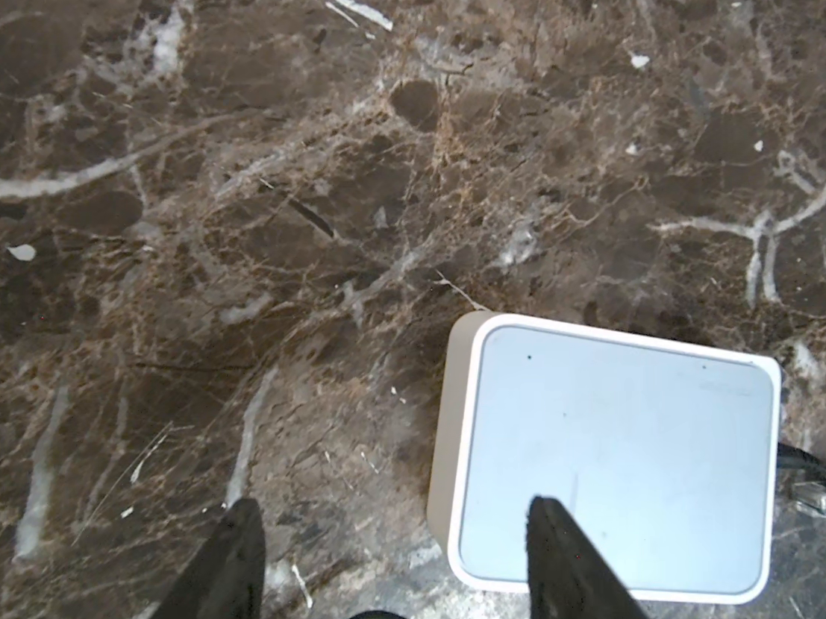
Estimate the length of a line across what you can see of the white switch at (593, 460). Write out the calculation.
True span ≈ 10.7 cm
Endpoints: (435, 447), (775, 475)
Span in pixels = √((775 - 435)² + (475 - 447)²) = 341 px
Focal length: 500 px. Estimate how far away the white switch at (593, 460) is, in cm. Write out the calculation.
Depth = focal length × true span / span in pixels = 500 × 10.7 / 341 = 15.7 cm
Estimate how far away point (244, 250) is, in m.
0.15
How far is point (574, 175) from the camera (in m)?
0.17
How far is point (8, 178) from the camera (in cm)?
13.9
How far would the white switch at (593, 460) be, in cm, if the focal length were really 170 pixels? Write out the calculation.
Depth = focal length × true span / span in pixels = 170 × 10.7 / 341 = 5.3 cm
